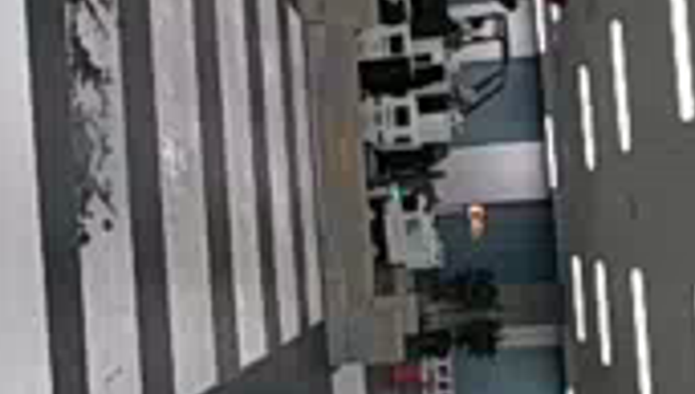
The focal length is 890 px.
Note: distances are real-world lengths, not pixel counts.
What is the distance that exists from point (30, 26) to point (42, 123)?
257mm

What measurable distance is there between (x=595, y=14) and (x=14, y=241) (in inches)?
383.29

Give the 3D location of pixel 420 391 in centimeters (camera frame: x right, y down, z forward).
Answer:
(109.0, 301.8, 1371.3)

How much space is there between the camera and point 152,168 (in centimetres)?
316.1

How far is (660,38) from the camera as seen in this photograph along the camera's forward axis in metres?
7.112

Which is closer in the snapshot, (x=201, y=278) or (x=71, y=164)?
(x=71, y=164)

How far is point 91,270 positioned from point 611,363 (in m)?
8.737

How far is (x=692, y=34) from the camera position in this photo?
20.263ft

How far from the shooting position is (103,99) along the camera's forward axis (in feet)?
9.021

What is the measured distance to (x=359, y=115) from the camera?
841.3 centimetres

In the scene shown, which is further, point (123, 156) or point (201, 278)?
point (201, 278)

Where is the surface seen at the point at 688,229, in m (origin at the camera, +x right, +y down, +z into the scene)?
(2.467, 0.241, 6.655)

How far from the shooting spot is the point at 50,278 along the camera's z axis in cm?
229.4

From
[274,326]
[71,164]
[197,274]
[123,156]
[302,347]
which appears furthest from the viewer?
[302,347]

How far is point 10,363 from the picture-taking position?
0.626m

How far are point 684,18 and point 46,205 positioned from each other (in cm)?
526.9

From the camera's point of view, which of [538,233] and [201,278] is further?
[538,233]

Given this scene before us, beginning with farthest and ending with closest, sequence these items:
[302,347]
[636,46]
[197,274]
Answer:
[636,46]
[302,347]
[197,274]

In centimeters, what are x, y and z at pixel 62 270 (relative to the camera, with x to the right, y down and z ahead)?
(-78.6, 20.1, 236.9)

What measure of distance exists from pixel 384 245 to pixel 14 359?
8.944 metres

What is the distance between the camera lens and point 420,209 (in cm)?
965.2

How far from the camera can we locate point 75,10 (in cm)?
257.9

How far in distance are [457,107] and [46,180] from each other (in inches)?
333.53
